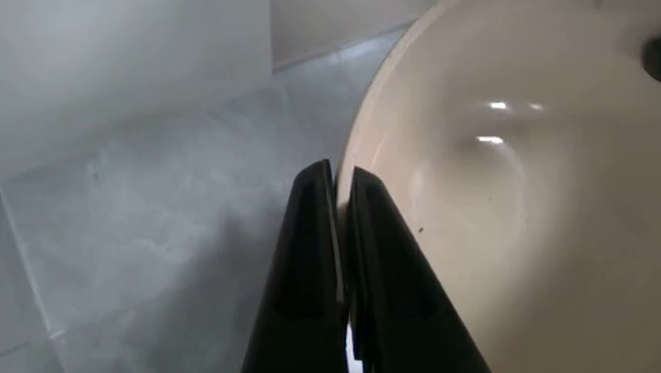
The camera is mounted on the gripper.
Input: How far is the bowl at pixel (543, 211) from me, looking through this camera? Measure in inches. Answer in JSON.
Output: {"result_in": 6.6}
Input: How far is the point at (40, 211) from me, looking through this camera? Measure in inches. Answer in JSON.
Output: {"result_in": 25.3}
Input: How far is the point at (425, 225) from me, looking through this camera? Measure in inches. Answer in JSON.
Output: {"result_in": 6.4}
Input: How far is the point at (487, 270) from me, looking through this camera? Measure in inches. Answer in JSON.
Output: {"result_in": 6.6}
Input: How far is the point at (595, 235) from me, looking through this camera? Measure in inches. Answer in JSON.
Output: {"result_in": 6.4}
